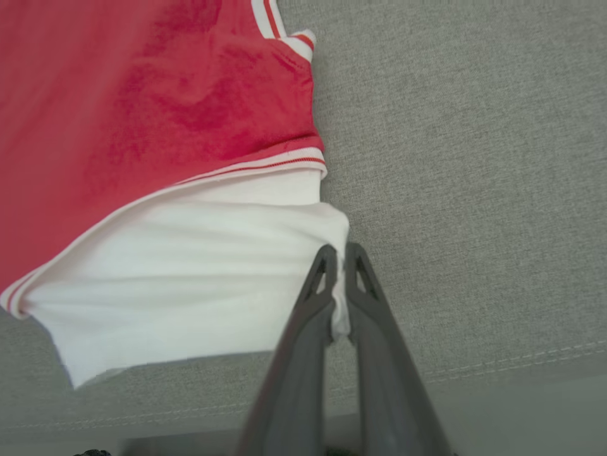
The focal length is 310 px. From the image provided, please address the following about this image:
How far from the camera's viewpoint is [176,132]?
0.596 ft

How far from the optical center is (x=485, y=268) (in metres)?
0.151

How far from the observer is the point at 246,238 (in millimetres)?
144

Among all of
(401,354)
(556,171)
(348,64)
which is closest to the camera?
(401,354)

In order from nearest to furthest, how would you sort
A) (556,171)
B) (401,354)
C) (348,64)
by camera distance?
(401,354), (556,171), (348,64)

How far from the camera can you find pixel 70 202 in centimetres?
19.2

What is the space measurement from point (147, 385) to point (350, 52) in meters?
0.225

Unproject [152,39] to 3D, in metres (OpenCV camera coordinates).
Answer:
(-0.089, -0.111, 0.187)

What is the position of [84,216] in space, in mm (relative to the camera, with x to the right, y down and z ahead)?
(-128, -7, 189)

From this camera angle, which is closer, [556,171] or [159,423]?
[556,171]

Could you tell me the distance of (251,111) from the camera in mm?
172

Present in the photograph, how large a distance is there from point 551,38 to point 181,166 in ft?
0.712

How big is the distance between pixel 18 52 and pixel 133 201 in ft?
0.495

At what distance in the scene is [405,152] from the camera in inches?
6.43

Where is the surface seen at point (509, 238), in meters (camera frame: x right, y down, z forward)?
(0.104, 0.005, 0.149)

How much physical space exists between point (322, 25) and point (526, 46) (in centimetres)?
11.6

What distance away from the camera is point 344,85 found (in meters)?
0.176

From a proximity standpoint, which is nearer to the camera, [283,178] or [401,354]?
[401,354]

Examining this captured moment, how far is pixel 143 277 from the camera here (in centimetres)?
15.4

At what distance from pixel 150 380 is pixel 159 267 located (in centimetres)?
7.8

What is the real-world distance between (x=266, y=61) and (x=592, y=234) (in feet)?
0.623

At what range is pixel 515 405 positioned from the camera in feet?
0.484
